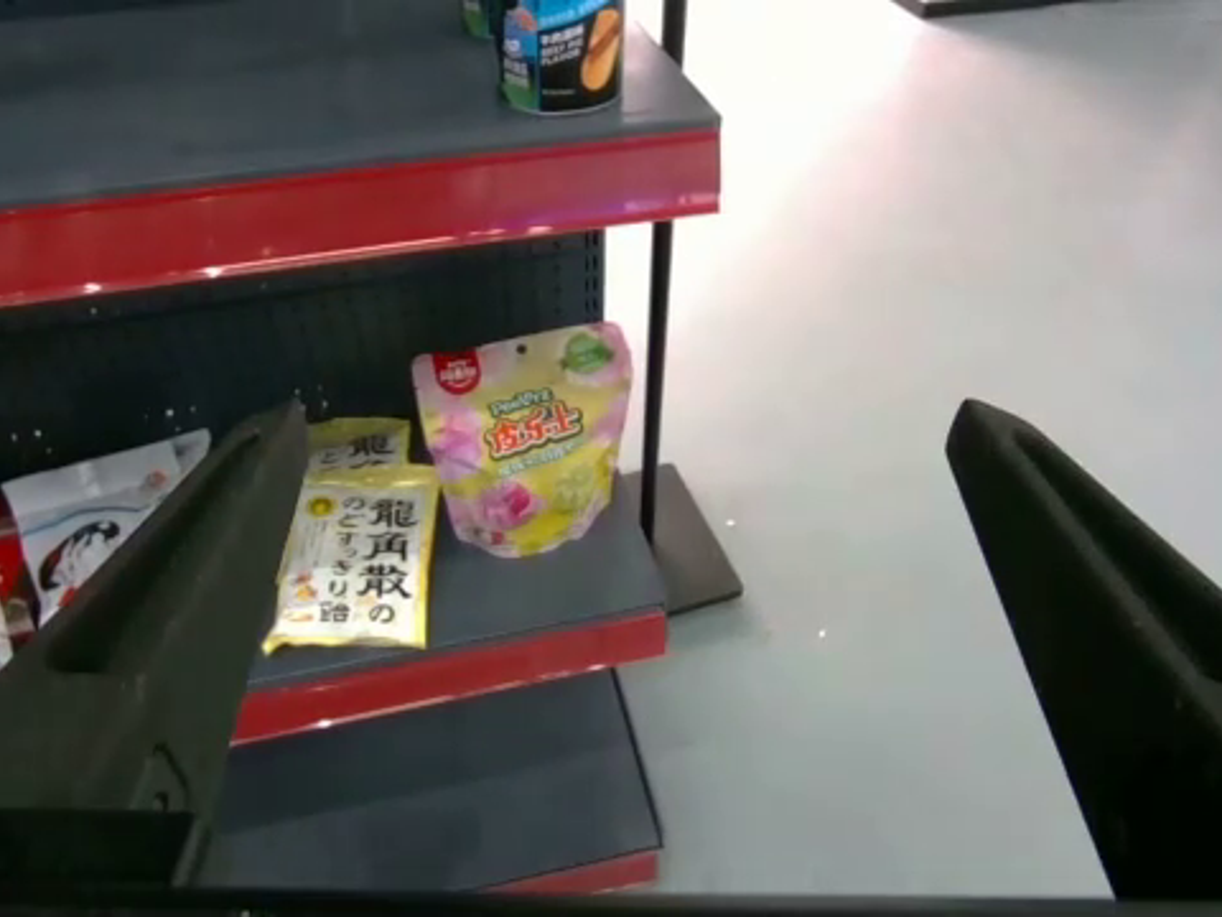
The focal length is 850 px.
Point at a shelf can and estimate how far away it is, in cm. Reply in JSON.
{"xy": [563, 52], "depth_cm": 40.9}
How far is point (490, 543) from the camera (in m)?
0.775
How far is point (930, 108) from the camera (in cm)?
270.2
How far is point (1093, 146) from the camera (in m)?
2.546
